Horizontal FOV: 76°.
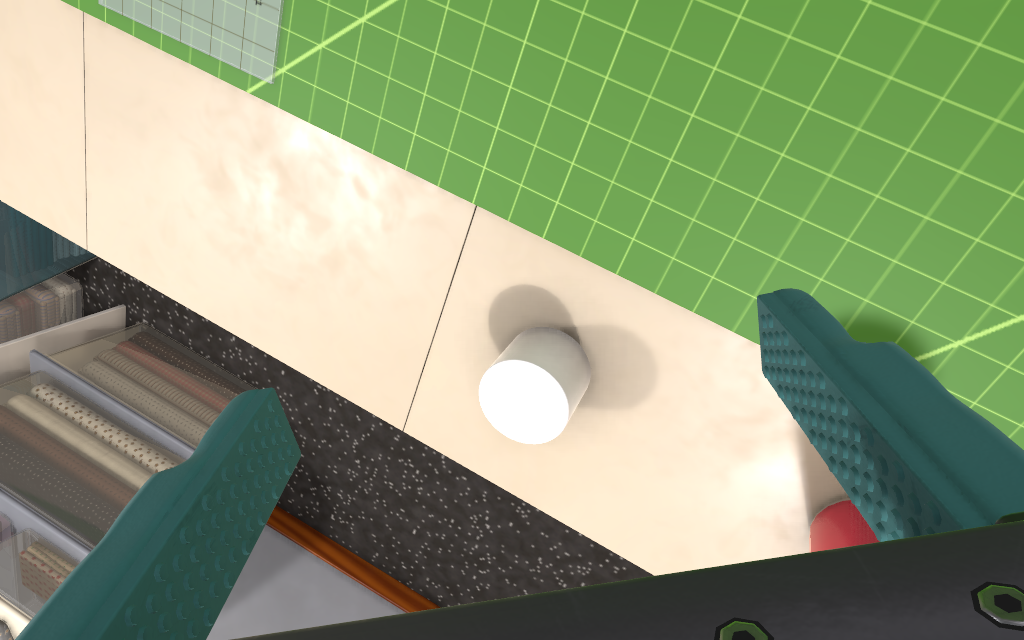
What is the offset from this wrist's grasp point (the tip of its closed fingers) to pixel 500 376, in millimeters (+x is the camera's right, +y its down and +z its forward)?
(-8, 21, 252)

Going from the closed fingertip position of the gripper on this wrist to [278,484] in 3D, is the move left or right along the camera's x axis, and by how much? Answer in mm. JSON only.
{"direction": "left", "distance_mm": 53}

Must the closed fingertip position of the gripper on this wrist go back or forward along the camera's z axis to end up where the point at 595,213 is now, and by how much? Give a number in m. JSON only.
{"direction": "forward", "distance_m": 0.238}

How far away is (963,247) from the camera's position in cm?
32.6

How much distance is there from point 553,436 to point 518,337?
2.76 inches

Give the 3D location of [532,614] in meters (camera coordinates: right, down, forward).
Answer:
(0.002, 0.028, 0.061)

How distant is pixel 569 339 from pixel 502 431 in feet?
0.242

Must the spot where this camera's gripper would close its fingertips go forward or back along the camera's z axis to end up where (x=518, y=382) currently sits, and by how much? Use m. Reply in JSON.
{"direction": "forward", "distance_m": 0.248}

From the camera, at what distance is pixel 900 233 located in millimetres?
334

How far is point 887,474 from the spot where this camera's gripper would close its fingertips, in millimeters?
79

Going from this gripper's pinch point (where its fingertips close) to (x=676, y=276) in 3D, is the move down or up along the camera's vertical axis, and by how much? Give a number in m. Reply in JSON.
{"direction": "up", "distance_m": 0.039}

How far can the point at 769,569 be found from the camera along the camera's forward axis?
2.37 inches

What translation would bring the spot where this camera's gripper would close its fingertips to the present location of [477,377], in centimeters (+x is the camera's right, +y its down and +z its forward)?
(-2.6, 2.8, 32.2)

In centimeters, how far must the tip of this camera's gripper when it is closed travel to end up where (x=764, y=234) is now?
25.6

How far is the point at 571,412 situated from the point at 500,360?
2.13 inches

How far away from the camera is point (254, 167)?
1.555 feet

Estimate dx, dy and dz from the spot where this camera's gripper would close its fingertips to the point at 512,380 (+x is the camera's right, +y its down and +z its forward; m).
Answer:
(0.000, 0.023, 0.249)

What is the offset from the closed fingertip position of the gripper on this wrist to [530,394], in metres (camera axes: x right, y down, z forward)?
(0.011, 0.032, 0.249)

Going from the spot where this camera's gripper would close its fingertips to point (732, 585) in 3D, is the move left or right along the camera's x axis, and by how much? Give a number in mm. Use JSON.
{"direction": "right", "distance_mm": 19}

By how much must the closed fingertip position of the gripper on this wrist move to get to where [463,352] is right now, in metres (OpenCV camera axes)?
(-0.036, 0.010, 0.318)
